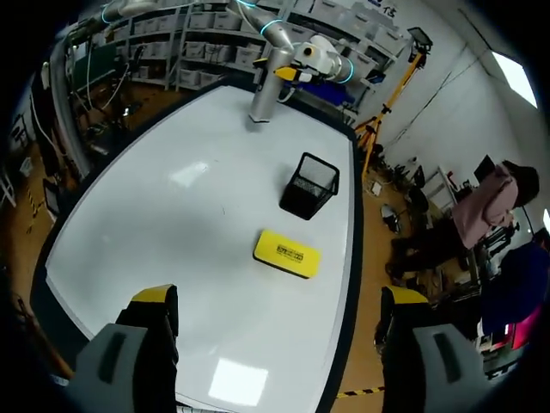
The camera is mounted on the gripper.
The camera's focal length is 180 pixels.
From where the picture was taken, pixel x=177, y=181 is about 12in away.
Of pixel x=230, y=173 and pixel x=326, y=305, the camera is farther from pixel x=230, y=173.
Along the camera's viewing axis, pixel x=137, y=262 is 9in out.
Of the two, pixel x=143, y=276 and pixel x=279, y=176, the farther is pixel x=279, y=176.
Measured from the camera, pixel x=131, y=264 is 8in away.
